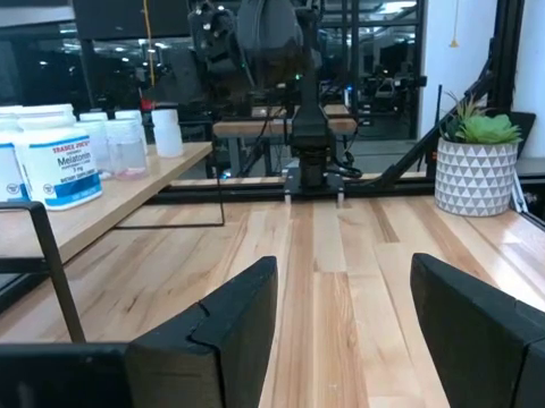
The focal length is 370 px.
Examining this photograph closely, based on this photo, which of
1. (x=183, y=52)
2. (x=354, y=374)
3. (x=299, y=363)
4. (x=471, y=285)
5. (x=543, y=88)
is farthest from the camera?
(x=543, y=88)

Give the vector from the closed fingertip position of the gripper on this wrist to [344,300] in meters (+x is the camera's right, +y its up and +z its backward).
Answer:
(0.062, -0.091, -0.306)

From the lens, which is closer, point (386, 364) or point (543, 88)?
point (386, 364)

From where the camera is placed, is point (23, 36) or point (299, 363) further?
point (23, 36)

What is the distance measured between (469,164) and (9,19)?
12.899ft

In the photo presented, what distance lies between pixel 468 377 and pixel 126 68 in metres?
3.500

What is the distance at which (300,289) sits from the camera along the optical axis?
17.55 inches

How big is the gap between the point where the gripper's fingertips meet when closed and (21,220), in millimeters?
214

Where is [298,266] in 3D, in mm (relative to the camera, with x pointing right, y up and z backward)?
(35, -85, -498)

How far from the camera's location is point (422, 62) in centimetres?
340.7

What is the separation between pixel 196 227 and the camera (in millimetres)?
664

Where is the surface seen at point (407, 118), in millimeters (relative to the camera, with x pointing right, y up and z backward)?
(1309, 835, -3473)

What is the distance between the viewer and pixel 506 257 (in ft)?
1.543

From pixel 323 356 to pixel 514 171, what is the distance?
0.494 metres

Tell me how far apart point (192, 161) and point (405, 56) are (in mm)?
3567

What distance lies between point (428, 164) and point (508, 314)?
0.739 meters

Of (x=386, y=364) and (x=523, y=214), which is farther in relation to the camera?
(x=523, y=214)

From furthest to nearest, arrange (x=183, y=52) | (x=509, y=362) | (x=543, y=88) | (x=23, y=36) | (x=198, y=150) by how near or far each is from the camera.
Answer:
(x=23, y=36)
(x=543, y=88)
(x=198, y=150)
(x=183, y=52)
(x=509, y=362)

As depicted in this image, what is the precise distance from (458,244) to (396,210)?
0.160 metres

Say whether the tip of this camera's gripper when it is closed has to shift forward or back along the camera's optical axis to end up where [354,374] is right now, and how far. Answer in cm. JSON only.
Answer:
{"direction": "forward", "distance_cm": 20.3}

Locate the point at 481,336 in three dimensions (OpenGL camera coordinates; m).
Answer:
(0.040, -0.025, -0.065)

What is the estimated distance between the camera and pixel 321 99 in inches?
29.51

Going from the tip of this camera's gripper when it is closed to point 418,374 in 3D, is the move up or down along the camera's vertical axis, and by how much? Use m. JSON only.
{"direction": "down", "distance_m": 0.127}

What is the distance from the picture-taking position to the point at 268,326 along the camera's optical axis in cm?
9.3

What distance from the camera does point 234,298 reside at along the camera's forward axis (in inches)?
3.05

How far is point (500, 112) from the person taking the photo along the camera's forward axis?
65.9 centimetres

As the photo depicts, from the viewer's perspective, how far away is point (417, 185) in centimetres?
73.3
